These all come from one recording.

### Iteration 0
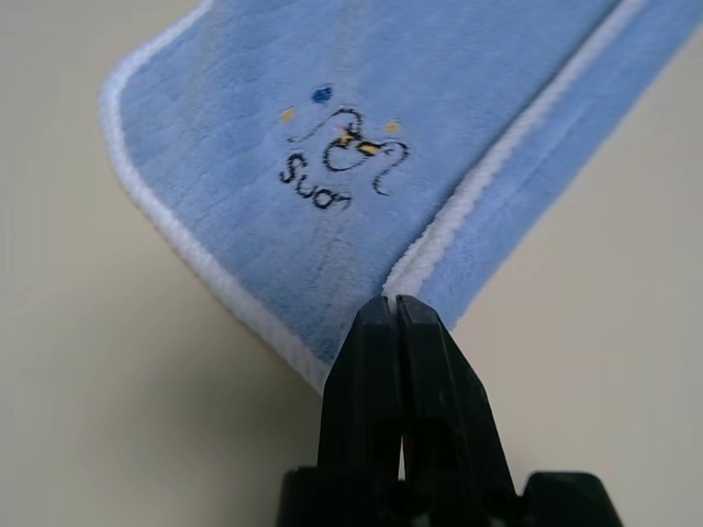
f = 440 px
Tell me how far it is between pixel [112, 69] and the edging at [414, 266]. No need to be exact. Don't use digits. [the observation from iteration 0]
One hundred sixty-four millimetres
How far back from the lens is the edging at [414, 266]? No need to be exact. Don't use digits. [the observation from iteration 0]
One hundred forty millimetres

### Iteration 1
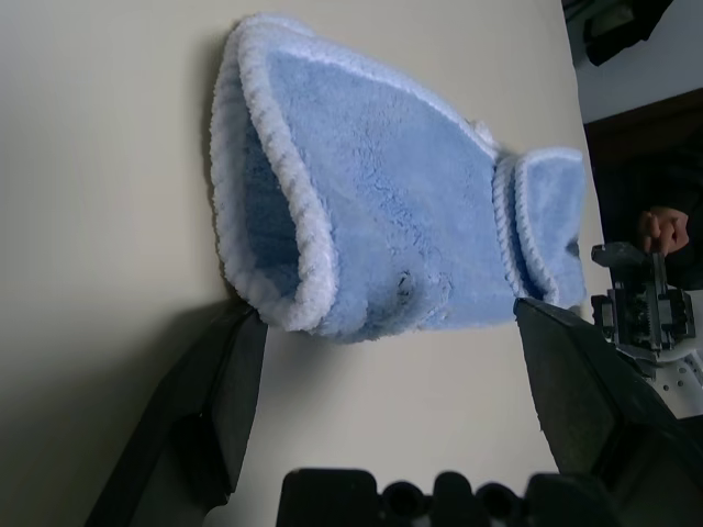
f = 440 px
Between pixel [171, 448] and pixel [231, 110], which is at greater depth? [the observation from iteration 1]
Pixel [231, 110]
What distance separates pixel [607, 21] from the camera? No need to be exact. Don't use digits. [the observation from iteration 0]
One hundred seventy-three millimetres

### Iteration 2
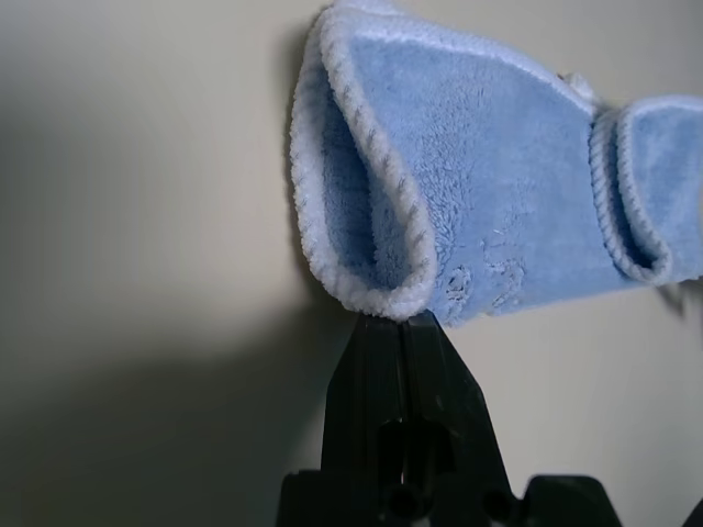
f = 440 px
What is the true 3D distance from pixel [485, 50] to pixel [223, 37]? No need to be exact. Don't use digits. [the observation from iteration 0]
One hundred six millimetres

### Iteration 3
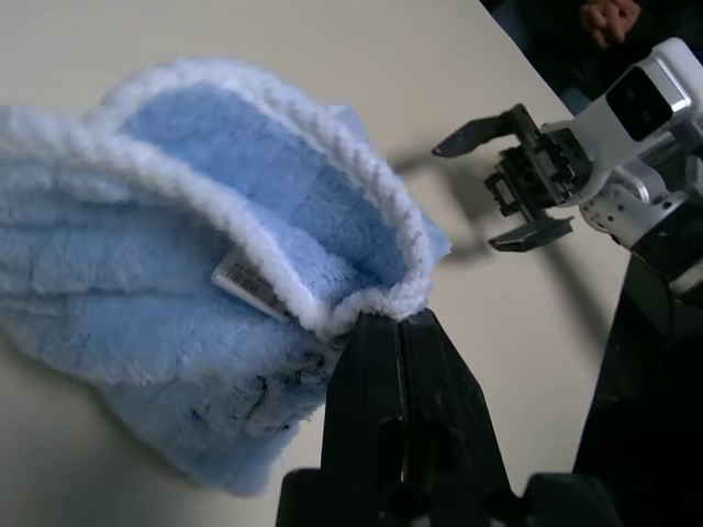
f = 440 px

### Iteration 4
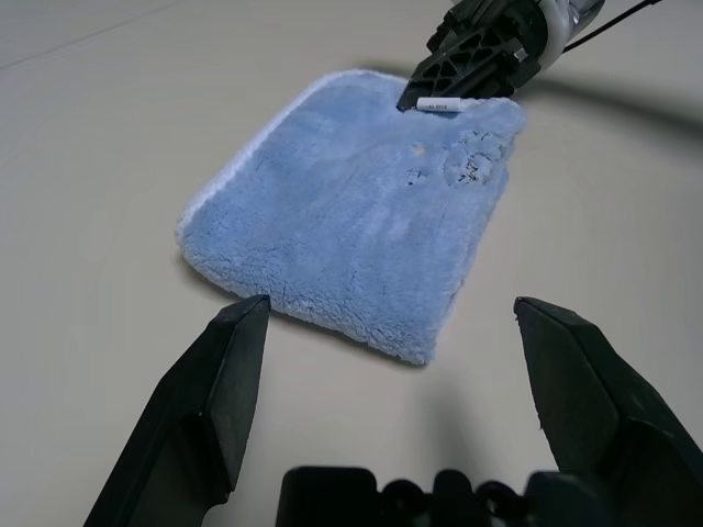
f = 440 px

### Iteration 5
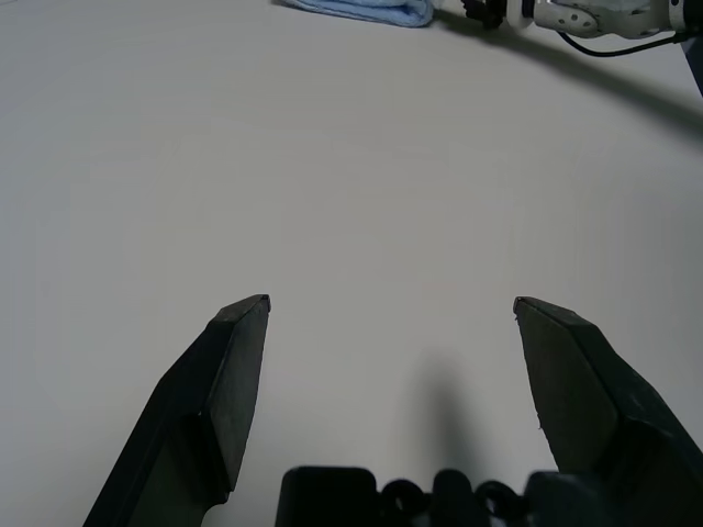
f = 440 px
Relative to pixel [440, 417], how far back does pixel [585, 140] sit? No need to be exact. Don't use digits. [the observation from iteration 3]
Two hundred twenty-nine millimetres
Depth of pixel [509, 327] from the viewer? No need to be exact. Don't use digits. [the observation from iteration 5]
One hundred ninety-six millimetres
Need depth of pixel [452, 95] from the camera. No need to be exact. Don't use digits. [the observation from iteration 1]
Two hundred sixty-two millimetres
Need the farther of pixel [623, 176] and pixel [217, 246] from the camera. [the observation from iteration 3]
Pixel [623, 176]
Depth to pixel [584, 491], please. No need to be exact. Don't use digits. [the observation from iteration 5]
Sixty-two millimetres
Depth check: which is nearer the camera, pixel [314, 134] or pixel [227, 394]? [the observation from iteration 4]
Pixel [227, 394]
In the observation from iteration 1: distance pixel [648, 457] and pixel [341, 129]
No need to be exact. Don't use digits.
One hundred nineteen millimetres
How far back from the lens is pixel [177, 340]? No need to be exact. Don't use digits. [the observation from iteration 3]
One hundred twenty-two millimetres
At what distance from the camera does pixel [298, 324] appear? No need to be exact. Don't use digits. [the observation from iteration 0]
One hundred forty-one millimetres
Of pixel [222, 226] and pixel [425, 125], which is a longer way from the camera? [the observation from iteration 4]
Pixel [425, 125]
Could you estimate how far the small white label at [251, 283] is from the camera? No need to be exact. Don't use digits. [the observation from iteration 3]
One hundred sixteen millimetres
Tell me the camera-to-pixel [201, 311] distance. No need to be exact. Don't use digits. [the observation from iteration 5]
One hundred eighty-seven millimetres
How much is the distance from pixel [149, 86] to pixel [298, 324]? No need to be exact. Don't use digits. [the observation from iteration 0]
One hundred seventeen millimetres
